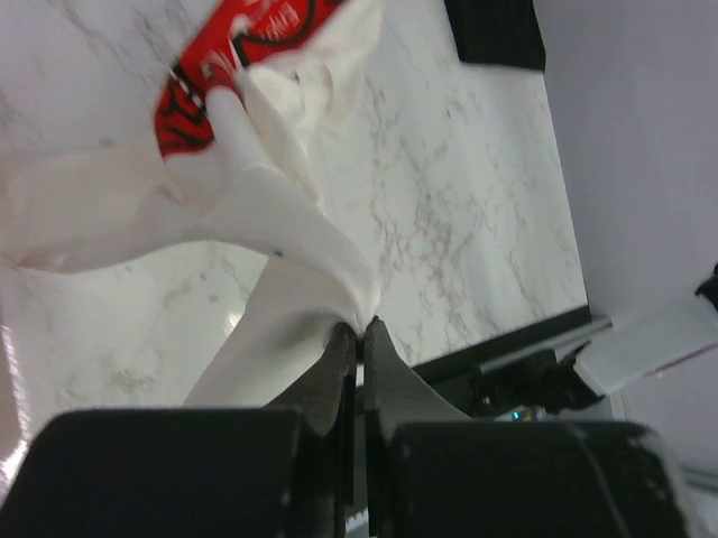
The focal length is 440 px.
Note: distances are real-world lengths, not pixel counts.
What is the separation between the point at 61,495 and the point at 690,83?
36.54 inches

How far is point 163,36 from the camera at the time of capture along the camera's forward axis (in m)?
0.463

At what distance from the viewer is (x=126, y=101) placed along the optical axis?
1.437ft

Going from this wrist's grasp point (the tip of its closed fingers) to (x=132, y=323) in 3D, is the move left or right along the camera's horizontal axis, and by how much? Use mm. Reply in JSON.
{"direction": "left", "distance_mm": 224}

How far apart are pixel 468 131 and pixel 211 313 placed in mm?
485

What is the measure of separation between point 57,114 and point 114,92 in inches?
2.23

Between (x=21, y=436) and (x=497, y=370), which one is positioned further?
(x=497, y=370)

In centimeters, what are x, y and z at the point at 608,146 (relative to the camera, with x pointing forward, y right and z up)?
(82.5, 46.1, 23.6)

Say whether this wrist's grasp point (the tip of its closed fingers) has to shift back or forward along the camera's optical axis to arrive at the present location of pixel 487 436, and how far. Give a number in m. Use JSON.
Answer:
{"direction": "back", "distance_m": 0.117}

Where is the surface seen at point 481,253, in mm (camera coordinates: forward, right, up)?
(692, 183, 27)

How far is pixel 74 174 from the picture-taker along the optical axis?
0.402 meters

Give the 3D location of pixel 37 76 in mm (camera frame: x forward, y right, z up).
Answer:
(400, -302, 179)

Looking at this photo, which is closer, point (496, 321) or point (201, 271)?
point (201, 271)

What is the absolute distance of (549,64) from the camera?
89.6 centimetres

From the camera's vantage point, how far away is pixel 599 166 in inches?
33.25

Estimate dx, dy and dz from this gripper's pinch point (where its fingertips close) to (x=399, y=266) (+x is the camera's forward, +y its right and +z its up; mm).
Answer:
(454, 49, 25)

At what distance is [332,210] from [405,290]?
0.493 ft

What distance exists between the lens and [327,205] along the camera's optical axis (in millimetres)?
550

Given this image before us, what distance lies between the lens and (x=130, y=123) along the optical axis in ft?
1.439

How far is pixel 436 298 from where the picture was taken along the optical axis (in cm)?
63.4

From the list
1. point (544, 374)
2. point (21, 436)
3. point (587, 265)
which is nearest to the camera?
point (21, 436)

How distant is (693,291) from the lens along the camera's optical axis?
437 mm

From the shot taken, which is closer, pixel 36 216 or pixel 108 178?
pixel 36 216

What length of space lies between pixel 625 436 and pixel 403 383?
5.8 cm

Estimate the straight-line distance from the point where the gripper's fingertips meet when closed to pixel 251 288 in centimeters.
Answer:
36.3

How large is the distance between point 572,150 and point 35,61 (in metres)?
0.871

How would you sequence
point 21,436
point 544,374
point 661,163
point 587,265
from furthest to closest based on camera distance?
point 587,265, point 661,163, point 544,374, point 21,436
